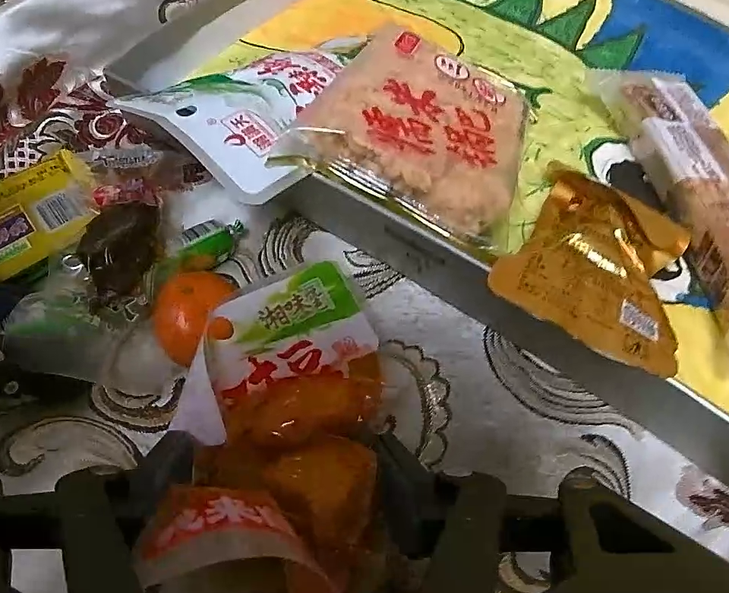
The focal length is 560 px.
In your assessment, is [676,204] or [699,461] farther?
[676,204]

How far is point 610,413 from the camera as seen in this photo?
0.174m

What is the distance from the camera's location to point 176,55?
0.280 meters

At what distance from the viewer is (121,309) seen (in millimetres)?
173

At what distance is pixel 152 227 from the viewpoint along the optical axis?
0.622 ft

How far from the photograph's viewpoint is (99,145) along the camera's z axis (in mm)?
261

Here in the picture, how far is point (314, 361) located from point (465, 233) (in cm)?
6.9

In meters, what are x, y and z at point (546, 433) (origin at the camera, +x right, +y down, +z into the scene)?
(0.059, 0.042, 0.170)

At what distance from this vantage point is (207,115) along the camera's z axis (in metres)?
0.190

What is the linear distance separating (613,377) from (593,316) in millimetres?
25

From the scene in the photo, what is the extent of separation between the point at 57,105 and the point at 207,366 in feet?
0.664

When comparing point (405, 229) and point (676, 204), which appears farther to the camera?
point (676, 204)

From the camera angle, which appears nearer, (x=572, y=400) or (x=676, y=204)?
(x=572, y=400)

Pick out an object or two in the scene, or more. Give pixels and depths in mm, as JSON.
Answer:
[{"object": "gold foil packet", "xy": [594, 268], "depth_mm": 172}, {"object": "red-and-white label", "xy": [225, 525], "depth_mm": 92}]

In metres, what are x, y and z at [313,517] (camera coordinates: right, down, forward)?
(-0.010, 0.047, 0.114)

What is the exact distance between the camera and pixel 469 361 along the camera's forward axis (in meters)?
0.187

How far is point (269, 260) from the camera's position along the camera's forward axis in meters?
0.218

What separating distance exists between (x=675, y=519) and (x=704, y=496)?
0.016 metres
